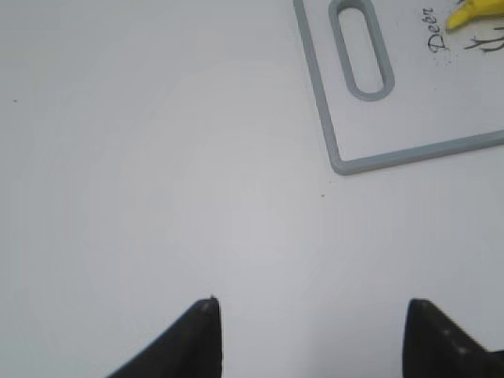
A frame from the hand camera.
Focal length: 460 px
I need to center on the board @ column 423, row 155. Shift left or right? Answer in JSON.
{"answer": "right"}
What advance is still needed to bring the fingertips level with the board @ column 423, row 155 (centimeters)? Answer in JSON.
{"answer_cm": 25.6}
